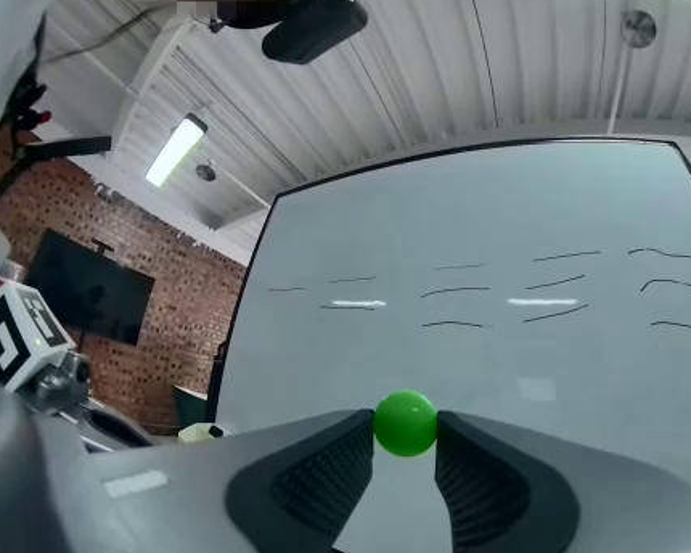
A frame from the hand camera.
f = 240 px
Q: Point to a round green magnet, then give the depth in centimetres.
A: (405, 426), 9.2 centimeters
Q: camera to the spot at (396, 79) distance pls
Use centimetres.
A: 118.7
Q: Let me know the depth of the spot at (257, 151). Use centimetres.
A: 193.1
